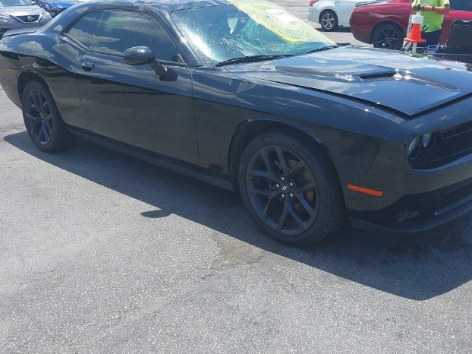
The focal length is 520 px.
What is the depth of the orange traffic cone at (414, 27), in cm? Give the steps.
Endpoints: (415, 14), (415, 43)
Physical size ≈ 40.0 cm
Size in pixels = 43 - 14 = 29 px
Depth = focal length * physical size / size in pixels = 520 * 40.0 / 29 = 717.2 cm
